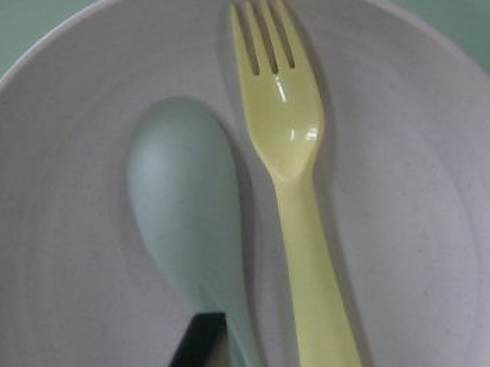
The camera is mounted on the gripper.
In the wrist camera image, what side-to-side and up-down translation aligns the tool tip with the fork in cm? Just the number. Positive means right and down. [-3.3, -5.6]
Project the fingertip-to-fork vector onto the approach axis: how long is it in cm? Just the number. 5.0
